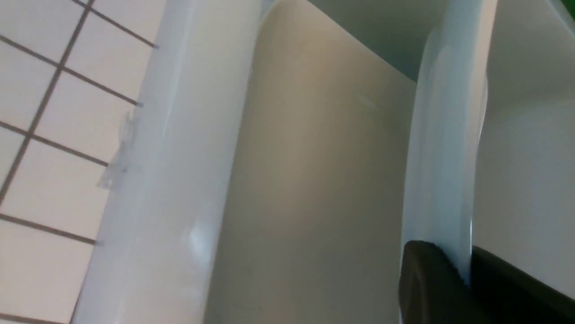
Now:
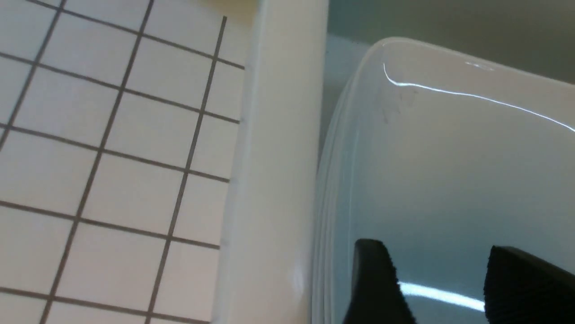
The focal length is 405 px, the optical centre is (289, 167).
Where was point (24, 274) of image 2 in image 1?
out of view
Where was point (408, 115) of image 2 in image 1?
[299, 70]
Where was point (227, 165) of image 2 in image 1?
[110, 74]
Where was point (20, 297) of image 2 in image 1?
out of view
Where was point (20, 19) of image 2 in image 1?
out of view
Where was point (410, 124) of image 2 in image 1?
[299, 79]
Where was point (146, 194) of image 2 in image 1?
[8, 81]
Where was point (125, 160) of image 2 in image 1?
out of view
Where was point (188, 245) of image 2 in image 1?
[51, 147]
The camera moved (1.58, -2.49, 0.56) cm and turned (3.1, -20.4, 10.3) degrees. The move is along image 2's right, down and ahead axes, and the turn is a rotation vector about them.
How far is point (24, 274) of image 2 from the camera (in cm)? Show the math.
In image 1: out of view, so can't triangulate
Depth by eye ≈ 18.5 cm
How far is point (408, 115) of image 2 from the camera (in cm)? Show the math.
In image 1: (299, 70)
Lens distortion: small
With the camera's turn undone = (299, 70) rotated by (-3.1, 20.4, -10.3) degrees = (432, 73)
Parallax in y = 73 - 115 = -42 px
Pixels from centre = 73 - 167 = -94 px
Depth = (focal length · move down - pixels from centre · move ahead) / parallax = (405 · (-2.49) - (-94) · 0.56) / (-42) = (-1008.45 - (-52.64)) / (-42) = -955.81 / (-42) = 22.8 cm
